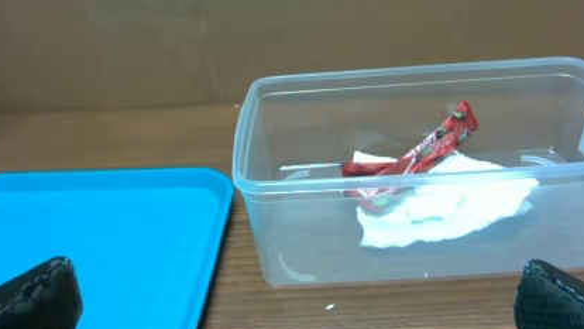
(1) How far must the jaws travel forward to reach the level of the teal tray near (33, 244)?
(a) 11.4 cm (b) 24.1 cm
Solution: (b) 24.1 cm
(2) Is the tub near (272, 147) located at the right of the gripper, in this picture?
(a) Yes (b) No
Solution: (b) No
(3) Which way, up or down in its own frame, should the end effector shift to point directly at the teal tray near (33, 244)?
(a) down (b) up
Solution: (a) down
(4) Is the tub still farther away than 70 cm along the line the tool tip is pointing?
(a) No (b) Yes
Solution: (a) No
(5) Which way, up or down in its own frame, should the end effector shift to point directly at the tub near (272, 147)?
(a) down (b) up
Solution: (a) down
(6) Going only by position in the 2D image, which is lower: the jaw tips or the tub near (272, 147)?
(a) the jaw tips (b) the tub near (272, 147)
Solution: (a) the jaw tips
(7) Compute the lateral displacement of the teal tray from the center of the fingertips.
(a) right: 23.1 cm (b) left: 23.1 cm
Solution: (b) left: 23.1 cm
